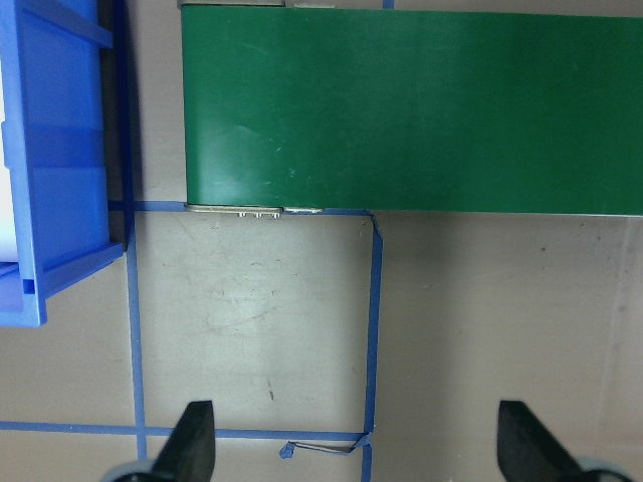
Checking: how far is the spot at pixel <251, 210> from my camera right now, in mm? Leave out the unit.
378
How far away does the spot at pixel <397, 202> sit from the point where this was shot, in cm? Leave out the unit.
37.5
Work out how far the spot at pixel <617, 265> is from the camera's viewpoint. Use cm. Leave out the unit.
45.5
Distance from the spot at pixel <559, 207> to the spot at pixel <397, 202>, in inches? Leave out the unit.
5.1
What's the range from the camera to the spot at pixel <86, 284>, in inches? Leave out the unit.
18.3
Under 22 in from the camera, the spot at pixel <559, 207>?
Yes.
